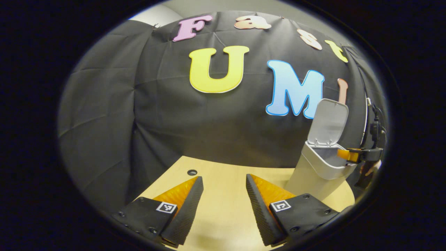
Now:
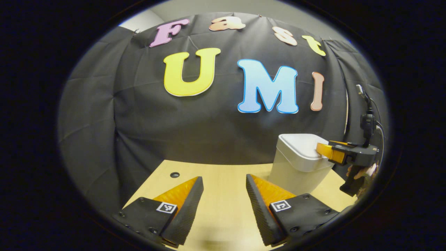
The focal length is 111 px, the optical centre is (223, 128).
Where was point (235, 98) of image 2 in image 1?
[263, 99]
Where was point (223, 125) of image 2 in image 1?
[249, 126]
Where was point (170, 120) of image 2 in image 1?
[193, 116]
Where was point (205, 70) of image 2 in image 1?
[233, 68]
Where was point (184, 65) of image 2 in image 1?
[211, 61]
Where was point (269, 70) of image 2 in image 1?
[298, 73]
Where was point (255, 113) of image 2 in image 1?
[283, 116]
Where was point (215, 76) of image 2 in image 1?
[244, 74]
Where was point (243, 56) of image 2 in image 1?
[272, 56]
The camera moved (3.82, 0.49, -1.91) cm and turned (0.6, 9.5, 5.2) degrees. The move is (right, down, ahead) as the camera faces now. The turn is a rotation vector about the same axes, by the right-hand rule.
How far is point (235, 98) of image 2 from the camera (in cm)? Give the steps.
In image 1: (263, 99)
Lens distortion: too large to triangulate
Depth ≈ 58.0 cm
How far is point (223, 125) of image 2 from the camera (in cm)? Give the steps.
In image 1: (249, 126)
Lens distortion: small
With the camera's turn undone = (249, 126) rotated by (-0.6, -9.5, -5.2) degrees = (230, 126)
Parallax in x = 230 - 223 = 7 px, too small to triangulate
Depth ≈ 61.9 cm
